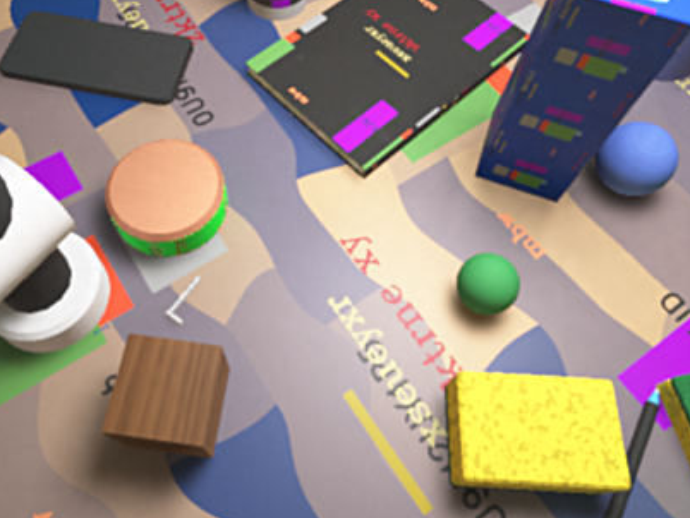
depth of the ball near <637, 158>
Answer: 18.1 inches
depth of the spot at pixel <91, 299>
Answer: 15.8 inches
depth of the block near <169, 395>
Answer: 14.1 inches
depth of the box near <591, 52>
Answer: 14.1 inches
depth of the spot at pixel <629, 246>
Answer: 19.2 inches
depth of the spot at pixel <292, 54>
Answer: 20.5 inches
Let me know whether the spot at pixel <31, 151> is farther from the camera than 9 inches. (yes/no)
Answer: Yes
